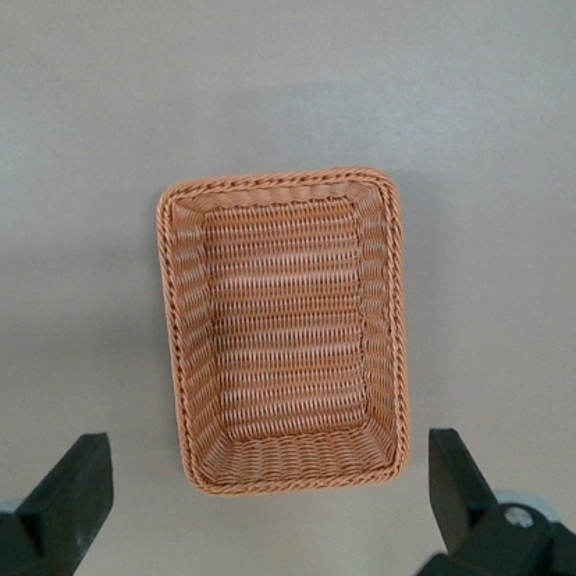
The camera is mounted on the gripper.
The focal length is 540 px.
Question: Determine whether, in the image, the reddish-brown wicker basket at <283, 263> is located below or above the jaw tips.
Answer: Above.

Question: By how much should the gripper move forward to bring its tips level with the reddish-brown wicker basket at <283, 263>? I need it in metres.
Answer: 0.443

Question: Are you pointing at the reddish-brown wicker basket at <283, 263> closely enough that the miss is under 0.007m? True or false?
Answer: False.

